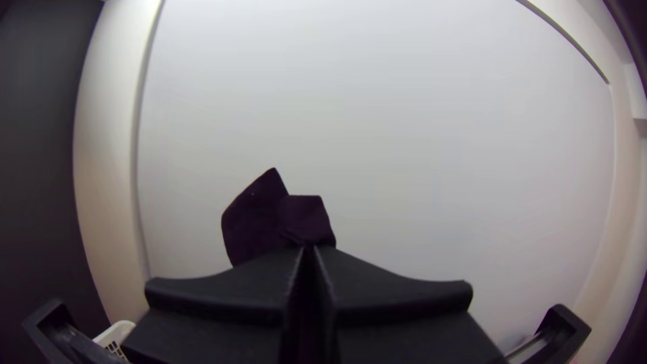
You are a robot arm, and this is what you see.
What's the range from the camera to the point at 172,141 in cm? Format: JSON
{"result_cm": 56.9}
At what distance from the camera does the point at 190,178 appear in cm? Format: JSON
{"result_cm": 57.5}
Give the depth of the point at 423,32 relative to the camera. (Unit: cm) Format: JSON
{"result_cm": 41.9}
